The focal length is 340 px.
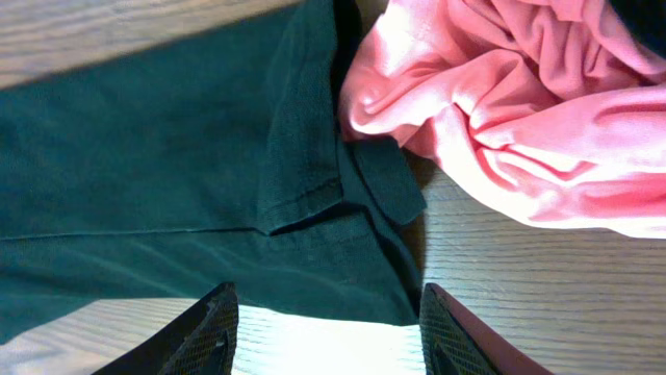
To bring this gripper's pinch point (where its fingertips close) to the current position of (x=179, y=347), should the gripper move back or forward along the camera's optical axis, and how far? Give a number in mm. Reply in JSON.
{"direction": "back", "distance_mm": 34}

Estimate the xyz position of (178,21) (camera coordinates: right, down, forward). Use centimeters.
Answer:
(-8.9, -9.6, 19.7)

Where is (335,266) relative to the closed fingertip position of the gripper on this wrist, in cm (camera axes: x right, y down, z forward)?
(0.3, 1.0, 9.2)

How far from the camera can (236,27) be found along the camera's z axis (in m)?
0.18

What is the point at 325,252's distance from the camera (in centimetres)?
18.6

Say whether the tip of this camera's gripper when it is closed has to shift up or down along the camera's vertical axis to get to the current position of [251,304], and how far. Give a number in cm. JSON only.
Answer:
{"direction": "down", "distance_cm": 4.5}

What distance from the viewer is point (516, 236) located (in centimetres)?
16.5

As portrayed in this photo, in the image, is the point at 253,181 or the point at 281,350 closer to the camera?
the point at 253,181

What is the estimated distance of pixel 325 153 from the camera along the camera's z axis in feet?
0.55

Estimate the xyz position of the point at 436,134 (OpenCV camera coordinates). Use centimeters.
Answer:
(4.8, -2.3, 15.2)

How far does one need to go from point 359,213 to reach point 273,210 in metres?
0.04

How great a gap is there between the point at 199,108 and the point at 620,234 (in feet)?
0.75

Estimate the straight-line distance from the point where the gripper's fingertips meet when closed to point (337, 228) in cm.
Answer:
8.5

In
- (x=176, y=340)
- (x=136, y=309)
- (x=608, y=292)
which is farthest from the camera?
(x=136, y=309)

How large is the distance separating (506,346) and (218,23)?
0.20 metres

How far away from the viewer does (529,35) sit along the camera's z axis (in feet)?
0.40

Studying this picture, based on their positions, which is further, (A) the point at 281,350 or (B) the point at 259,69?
(A) the point at 281,350

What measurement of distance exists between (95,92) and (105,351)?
0.715ft

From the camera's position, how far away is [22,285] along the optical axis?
0.28m

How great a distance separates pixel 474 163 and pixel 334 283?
0.336 ft

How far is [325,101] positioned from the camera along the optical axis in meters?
0.16

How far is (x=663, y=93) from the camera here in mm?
108

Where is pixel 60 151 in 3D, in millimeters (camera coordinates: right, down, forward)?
(-199, -25, 248)

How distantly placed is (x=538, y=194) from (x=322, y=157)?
0.315ft

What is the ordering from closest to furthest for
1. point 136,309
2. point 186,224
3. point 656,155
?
point 656,155
point 186,224
point 136,309

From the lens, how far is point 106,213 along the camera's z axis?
24.2 centimetres

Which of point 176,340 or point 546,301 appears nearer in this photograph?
point 176,340
